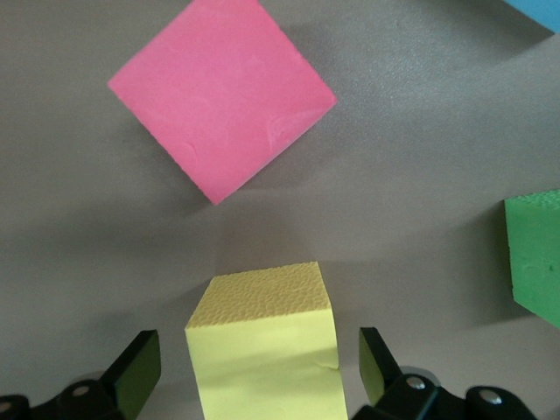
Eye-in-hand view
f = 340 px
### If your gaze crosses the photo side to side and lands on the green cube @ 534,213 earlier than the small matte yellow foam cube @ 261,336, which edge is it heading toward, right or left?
Left.

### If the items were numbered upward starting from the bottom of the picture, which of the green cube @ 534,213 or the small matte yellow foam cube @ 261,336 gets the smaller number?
The small matte yellow foam cube.

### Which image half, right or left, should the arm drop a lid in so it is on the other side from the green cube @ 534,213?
Left.

